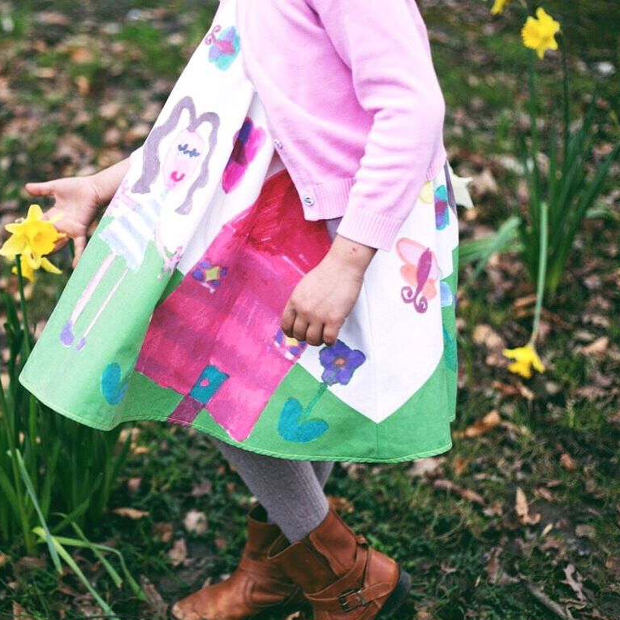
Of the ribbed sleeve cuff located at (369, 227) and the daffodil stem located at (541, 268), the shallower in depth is the ribbed sleeve cuff.
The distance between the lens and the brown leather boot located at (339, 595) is 49.9 inches.
